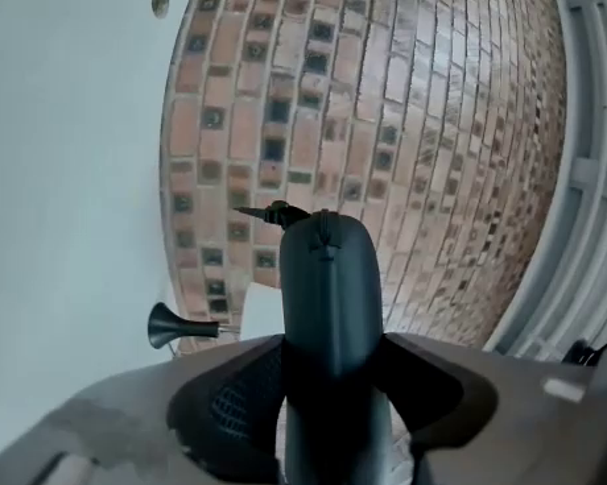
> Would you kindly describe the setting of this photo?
It is a space with a brick wall next to a plain pale wall.
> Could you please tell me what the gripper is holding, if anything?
A dark, elongated, rounded object
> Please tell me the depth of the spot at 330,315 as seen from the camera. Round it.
Approx. 8 centimetres.
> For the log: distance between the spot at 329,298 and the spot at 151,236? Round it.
Approx. 41 centimetres.
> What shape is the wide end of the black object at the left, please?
Flared, like a funnel
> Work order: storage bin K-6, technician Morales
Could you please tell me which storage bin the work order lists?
The work order lists storage bin K-6.
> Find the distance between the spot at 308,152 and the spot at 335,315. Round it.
Approx. 37 centimetres.
